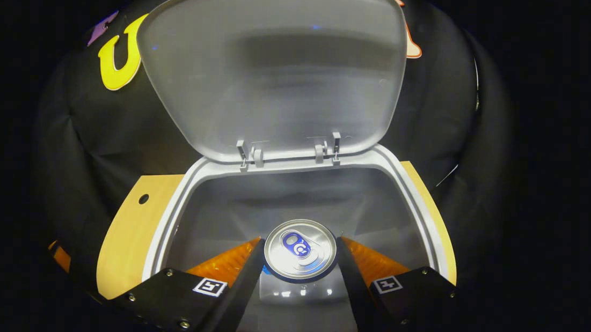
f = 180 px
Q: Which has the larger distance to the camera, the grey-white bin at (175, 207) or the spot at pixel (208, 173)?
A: spot at pixel (208, 173)
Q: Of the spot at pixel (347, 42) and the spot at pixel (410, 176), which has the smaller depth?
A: spot at pixel (347, 42)
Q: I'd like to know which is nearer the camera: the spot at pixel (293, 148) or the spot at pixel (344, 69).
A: spot at pixel (344, 69)
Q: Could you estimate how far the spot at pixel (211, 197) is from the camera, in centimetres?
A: 16.9
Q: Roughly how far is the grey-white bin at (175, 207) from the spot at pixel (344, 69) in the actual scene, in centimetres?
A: 18.1
